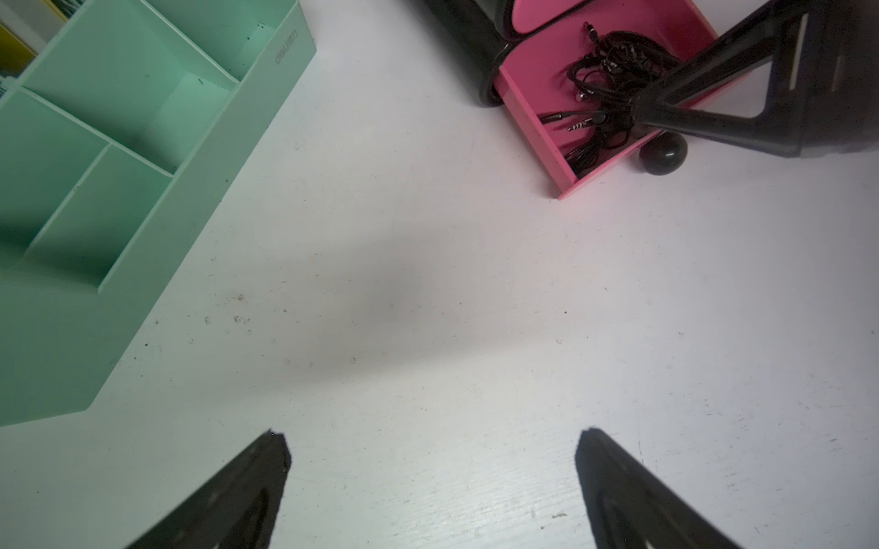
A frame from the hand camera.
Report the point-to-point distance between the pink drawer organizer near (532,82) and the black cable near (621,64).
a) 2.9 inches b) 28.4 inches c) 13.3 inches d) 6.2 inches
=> a) 2.9 inches
